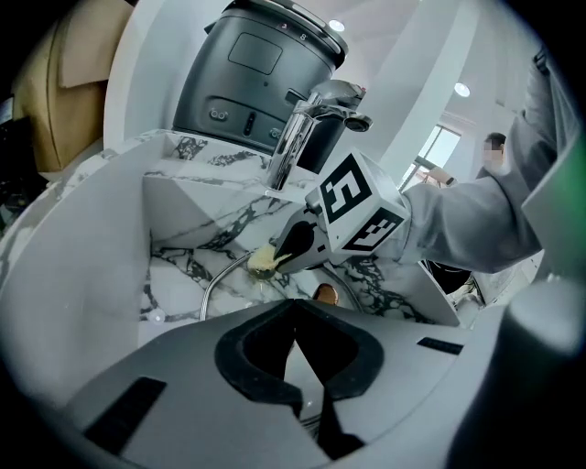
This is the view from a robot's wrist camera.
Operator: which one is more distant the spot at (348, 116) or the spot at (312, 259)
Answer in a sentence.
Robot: The spot at (312, 259) is the farther one.
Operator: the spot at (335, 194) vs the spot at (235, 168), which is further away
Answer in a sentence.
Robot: I think the spot at (235, 168).
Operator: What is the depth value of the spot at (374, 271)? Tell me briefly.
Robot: Looks like 26.5 centimeters.
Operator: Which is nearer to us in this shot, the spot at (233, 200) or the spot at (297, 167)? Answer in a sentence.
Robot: The spot at (233, 200) is nearer.
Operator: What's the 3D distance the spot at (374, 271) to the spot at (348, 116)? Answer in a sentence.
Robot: That's roughly 28.1 centimeters.
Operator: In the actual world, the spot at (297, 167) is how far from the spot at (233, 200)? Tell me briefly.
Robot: About 17.3 centimeters.
